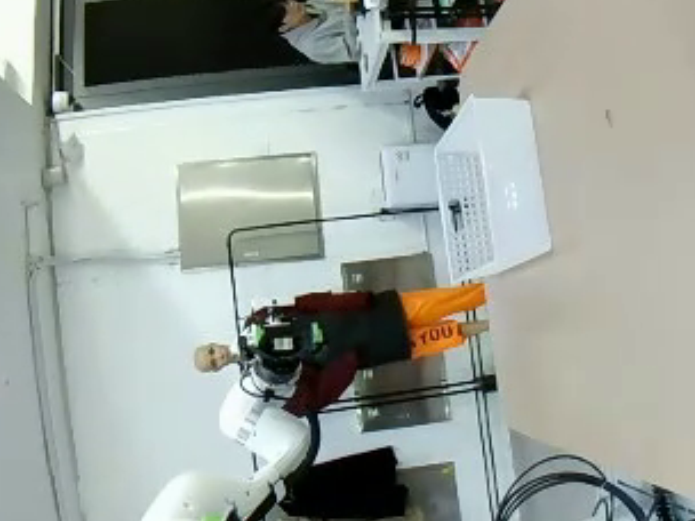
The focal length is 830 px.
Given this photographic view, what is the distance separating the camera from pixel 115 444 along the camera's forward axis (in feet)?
14.16

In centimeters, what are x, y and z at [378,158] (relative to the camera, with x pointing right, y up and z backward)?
(16.2, 55.6, -450.5)

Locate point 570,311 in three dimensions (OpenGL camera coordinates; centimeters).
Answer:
(26.0, -6.0, -94.2)

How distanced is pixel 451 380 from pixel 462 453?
411 mm

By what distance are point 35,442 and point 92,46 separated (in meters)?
2.14

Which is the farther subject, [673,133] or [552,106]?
[552,106]

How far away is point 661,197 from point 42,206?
13.433 ft

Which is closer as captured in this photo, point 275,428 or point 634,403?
point 634,403

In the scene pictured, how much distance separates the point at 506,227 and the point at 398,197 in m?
3.28

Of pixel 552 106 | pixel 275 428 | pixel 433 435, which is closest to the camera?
pixel 552 106

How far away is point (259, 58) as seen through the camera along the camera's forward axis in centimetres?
448.2

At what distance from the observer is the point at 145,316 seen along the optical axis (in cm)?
437.4

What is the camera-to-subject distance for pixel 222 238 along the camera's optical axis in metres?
4.43

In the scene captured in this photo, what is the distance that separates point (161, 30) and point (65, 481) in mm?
2469

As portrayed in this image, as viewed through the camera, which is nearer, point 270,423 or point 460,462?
point 270,423

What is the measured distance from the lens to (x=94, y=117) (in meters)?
4.40

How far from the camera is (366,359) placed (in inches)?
151.60

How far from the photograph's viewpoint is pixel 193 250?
4.41 m

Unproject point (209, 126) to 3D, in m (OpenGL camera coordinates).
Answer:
(-0.766, 0.726, -4.455)

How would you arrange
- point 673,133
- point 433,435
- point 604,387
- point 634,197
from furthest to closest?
point 433,435 > point 604,387 > point 634,197 > point 673,133

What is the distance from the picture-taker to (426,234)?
4520 millimetres

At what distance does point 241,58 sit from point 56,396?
2064 millimetres

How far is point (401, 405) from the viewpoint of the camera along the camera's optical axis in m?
4.36
